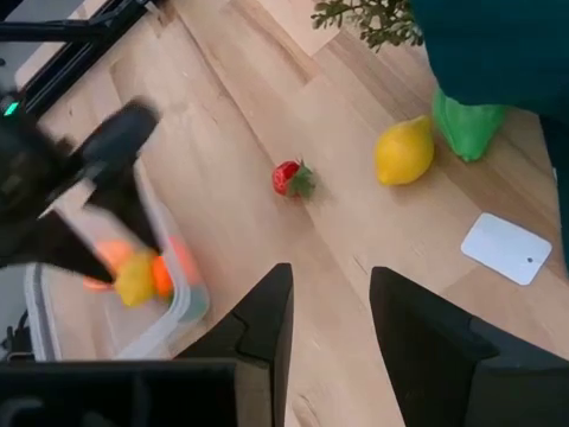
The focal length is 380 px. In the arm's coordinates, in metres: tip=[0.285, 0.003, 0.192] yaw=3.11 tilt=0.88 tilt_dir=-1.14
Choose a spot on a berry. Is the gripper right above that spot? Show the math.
Berry: pixel (291, 178)
Spot straight below the gripper: (435, 342)
Gap right in the picture ≈ -0.096 m
Gap up in the picture ≈ 0.137 m
Picture right, in the arm's axes = (cos(yaw), sin(yaw)) = (cos(3.11), sin(3.11)) = (-1.000, 0.032)
Picture up, in the arm's axes = (-sin(yaw), cos(yaw)) = (-0.032, -1.000)
Move = gap right · picture right + gap up · picture up = -0.096 · (-1.000, 0.032) + 0.137 · (-0.032, -1.000) = (0.092, -0.140) m
Goal = tip + move = (0.285, 0.003) + (0.092, -0.140) = (0.377, -0.137) m
Length of the move = √(0.092² + (-0.140)²) = 0.168 m
Lined up (within 0.02 m)? 0.168 ≥ 0.02, so no
